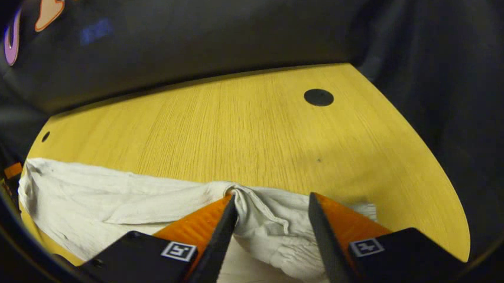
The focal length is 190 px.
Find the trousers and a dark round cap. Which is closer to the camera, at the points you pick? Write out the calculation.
Trousers: at (139, 203), depth: about 17.1 cm
Dark round cap: at (318, 96), depth: about 34.4 cm
Comparison: 17.1 < 34.4
Closer to the camera: trousers
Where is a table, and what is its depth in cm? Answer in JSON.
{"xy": [246, 127], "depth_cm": 28.5}
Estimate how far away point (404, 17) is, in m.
0.303
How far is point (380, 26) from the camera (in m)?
0.343
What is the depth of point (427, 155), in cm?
22.6
